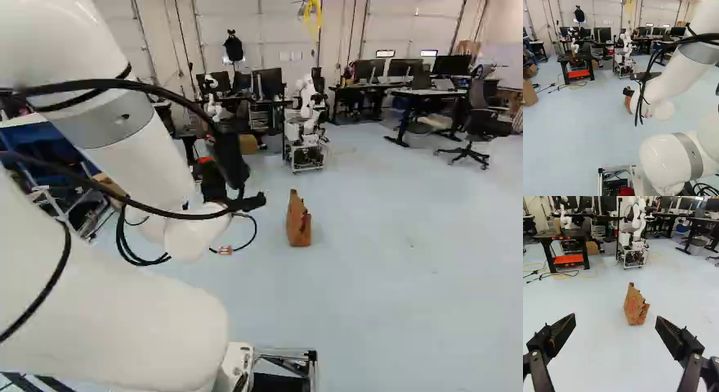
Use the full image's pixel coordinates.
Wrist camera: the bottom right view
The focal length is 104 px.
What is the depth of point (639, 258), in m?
2.083
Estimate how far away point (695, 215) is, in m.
3.226
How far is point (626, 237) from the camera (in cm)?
190.3
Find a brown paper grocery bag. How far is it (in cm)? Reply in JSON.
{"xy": [635, 306], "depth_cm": 110.3}
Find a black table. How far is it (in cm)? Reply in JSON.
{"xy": [567, 238], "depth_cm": 160.8}
